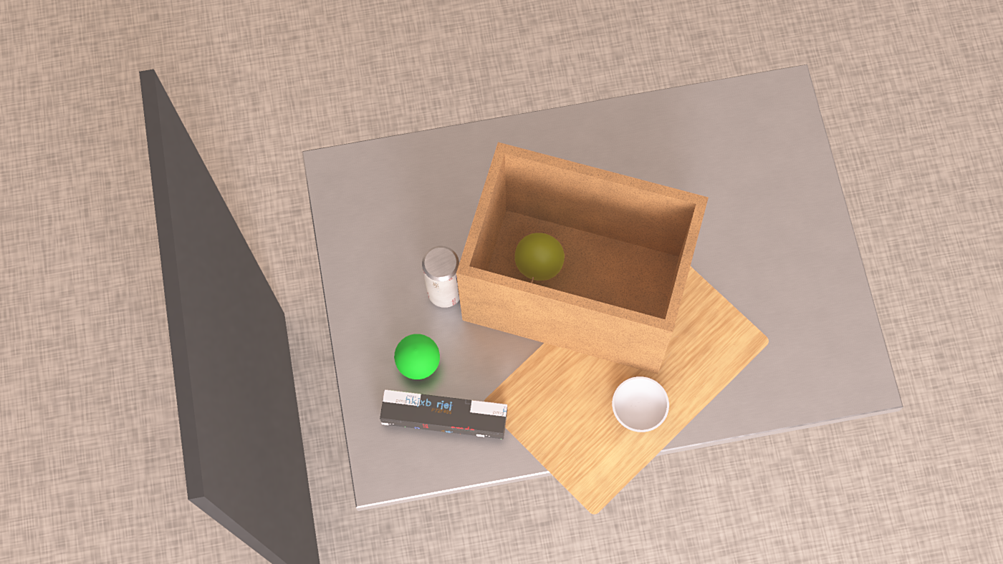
* **depth of the point at column 327, row 341:** 295 centimetres.
* **sensor-to-bowl at column 640, row 404 distance:** 207 centimetres.
* **the ball at column 417, row 356 camera distance:** 204 centimetres.
